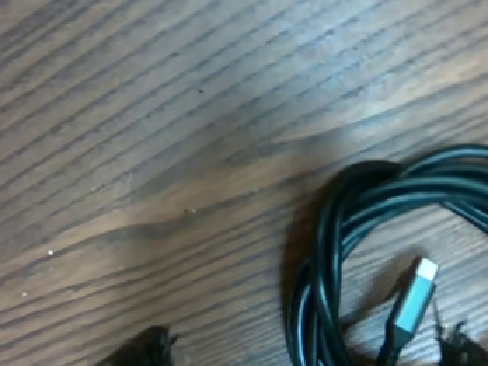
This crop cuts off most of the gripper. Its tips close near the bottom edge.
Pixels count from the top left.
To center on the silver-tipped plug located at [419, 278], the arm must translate right.
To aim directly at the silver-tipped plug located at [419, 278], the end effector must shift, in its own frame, down.
